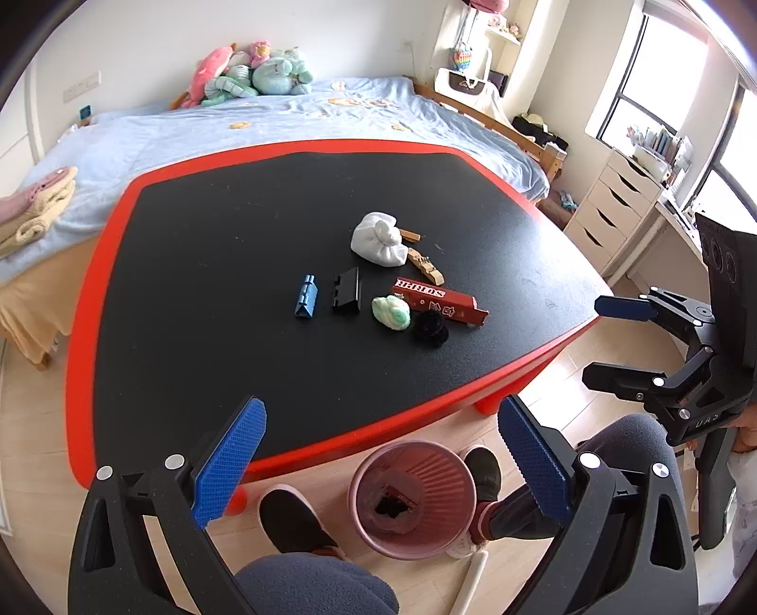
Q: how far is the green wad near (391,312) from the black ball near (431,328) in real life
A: 3.6 cm.
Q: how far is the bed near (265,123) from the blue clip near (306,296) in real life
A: 79.7 cm.
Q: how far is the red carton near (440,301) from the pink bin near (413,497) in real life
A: 50.0 cm.
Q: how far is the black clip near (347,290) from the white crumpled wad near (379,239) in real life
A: 6.1 cm.
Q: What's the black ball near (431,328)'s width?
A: 3.2 cm.
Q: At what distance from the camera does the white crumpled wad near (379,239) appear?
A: 27.3 cm.
